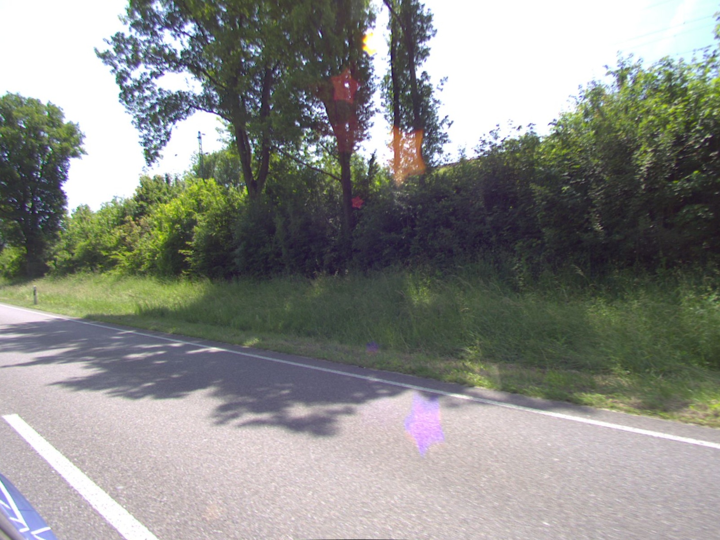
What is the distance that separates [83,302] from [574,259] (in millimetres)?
22941

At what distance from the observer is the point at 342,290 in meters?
15.2

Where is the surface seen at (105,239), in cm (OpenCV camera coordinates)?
(-2047, -241, 3610)

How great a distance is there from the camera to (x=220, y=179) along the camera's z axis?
70.3 metres

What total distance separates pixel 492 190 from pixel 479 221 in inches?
40.1

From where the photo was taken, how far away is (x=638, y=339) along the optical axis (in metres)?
7.26

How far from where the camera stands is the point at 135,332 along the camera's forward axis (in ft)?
40.3

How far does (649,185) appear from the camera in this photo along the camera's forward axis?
970 cm

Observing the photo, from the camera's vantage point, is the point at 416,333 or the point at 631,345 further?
the point at 416,333

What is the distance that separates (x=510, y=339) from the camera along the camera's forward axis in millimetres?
8227

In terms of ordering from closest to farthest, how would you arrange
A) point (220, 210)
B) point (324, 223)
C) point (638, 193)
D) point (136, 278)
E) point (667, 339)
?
point (667, 339), point (638, 193), point (324, 223), point (220, 210), point (136, 278)

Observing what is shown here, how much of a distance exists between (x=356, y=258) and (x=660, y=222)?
399 inches

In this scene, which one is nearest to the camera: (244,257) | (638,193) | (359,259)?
(638,193)

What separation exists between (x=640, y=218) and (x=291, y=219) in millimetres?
14780

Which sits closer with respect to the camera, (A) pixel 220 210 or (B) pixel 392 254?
(B) pixel 392 254

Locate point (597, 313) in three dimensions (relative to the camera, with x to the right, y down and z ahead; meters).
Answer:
(4.29, 0.77, 8.11)

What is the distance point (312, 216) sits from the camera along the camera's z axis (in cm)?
2001

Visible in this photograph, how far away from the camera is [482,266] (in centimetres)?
1239

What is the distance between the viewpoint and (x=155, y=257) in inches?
1169

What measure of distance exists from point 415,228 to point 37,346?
11.5 metres

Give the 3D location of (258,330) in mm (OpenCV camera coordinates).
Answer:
(-2805, 1620, 12489)

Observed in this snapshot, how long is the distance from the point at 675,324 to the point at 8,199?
68247mm

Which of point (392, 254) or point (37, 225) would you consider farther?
point (37, 225)
